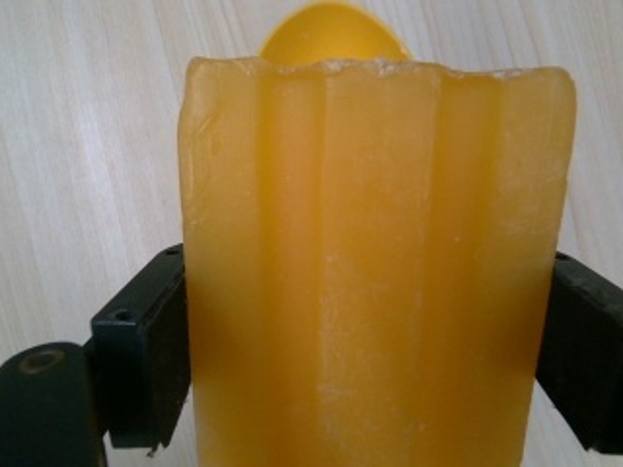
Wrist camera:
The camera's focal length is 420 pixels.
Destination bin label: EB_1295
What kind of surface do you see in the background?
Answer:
The background is a pale surface with a light wood-grain pattern.
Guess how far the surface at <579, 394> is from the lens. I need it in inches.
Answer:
2.9
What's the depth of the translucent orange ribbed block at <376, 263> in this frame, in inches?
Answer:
2.8
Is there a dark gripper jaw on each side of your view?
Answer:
Yes, one on each side.
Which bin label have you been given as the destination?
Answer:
EB_1295
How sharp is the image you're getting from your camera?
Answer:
Slightly soft and grainy.
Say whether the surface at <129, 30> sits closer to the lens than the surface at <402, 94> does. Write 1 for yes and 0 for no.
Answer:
0
